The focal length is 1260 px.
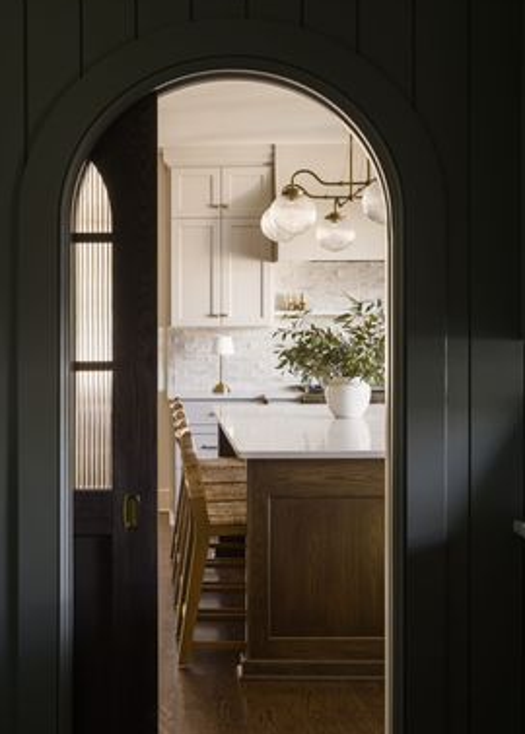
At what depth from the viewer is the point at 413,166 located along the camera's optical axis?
3182 millimetres

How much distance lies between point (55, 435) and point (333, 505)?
7.41ft

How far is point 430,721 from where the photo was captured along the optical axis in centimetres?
321

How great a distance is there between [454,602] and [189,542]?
106 inches

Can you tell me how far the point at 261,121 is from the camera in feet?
26.5

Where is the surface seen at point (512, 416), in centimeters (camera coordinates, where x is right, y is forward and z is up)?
(63, 322, -13)

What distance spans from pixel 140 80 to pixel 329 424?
365 cm

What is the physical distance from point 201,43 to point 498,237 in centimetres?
90

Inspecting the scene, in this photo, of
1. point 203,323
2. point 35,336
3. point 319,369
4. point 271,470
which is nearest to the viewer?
point 35,336

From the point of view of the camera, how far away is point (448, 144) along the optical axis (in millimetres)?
3199

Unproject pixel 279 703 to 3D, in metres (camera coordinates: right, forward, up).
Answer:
(0.06, 4.90, -1.31)

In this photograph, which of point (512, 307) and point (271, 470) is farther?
point (271, 470)

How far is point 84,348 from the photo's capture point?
129 inches

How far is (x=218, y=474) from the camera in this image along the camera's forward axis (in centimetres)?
605

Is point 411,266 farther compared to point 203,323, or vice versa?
point 203,323

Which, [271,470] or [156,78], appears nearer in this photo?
[156,78]

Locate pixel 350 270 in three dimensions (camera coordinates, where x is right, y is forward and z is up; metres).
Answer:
(0.67, 9.65, 0.74)

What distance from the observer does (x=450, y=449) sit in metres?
3.20

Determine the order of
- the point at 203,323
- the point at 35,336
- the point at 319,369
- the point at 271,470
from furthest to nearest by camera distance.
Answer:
the point at 203,323 > the point at 319,369 > the point at 271,470 > the point at 35,336

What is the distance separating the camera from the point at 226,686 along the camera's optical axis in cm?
514

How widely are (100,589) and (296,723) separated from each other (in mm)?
1665

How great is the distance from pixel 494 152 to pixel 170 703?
8.78 ft

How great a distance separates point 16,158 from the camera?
314 centimetres
